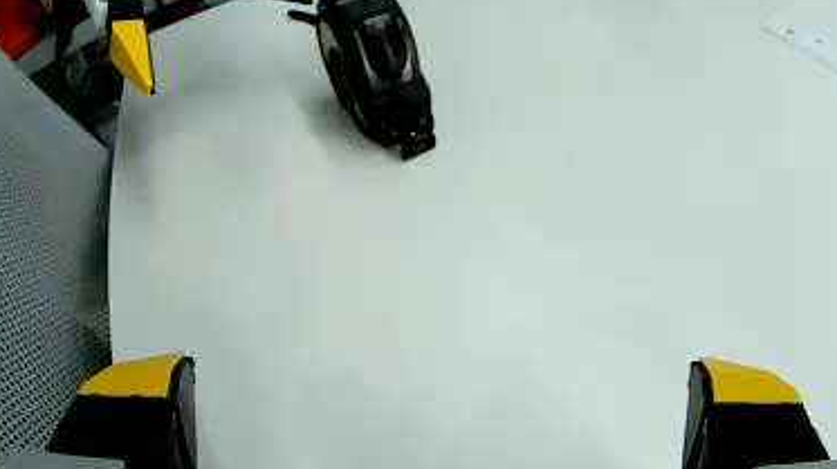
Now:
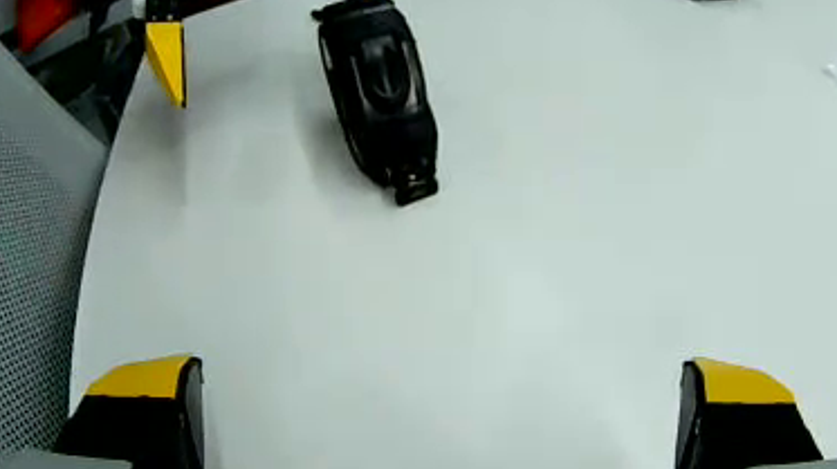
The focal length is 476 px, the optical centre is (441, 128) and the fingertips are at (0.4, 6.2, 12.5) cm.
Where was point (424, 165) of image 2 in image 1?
[422, 124]
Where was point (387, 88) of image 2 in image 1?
[390, 56]
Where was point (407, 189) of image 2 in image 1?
[411, 144]
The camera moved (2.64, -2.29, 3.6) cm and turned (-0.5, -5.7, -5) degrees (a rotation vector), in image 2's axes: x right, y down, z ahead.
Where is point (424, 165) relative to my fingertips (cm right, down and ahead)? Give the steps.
Same point in image 1: (422, 124)
Lens distortion: small
Without the rotation = (422, 124) rotated by (0.5, 5.7, 5) degrees = (470, 120)
Disparity in x = 470 − 424 = 46 px
Pixels from centre = 470 − 441 = 29 px
Depth = (focal length × move right − pixels from centre × move ahead) / disparity = (476 × 2.64 − 29 × 3.6) / 46 = (1256.64 − 104.4) / 46 = 1152.24 / 46 = 25.0 cm
Right of the camera = (x − centre x) × depth / focal length = (424 − 441) × 25.0 / 476 = -0.9 cm
Down from the camera = (y − centre y) × depth / focal length = (165 − 128) × 25.0 / 476 = 1.9 cm
From the fingertips = (right, down, depth) − fingertips = (-0.9, 1.9, 25.0) − (0.4, 6.2, 12.5) = (-1.3, -4.3, 12.5) cm
Would the fingertips close on that exact spot? no
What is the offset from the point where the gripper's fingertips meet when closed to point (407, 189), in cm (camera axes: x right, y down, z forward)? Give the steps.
Same point in image 1: (411, 144)
Lens distortion: small
Without the rotation = (411, 144) rotated by (0.5, 5.7, 5) degrees = (457, 139)
Disparity in x = 457 − 407 = 50 px
Pixels from centre = 457 − 441 = 16 px
Depth = (focal length × move right − pixels from centre × move ahead) / disparity = (476 × 2.64 − 16 × 3.6) / 50 = (1256.64 − 57.6) / 50 = 1199.04 / 50 = 24.0 cm
Right of the camera = (x − centre x) × depth / focal length = (407 − 441) × 24.0 / 476 = -1.7 cm
Down from the camera = (y − centre y) × depth / focal length = (189 − 128) × 24.0 / 476 = 3.1 cm
From the fingertips = (right, down, depth) − fingertips = (-1.7, 3.1, 24.0) − (0.4, 6.2, 12.5) = (-2.1, -3.1, 11.5) cm
Would the fingertips close on that exact spot? no
